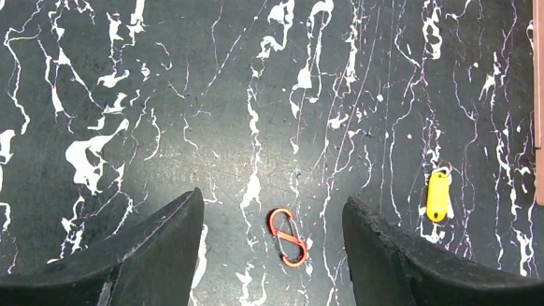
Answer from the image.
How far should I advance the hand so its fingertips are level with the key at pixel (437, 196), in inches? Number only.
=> 4.7
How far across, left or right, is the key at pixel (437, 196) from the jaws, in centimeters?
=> right: 16.1
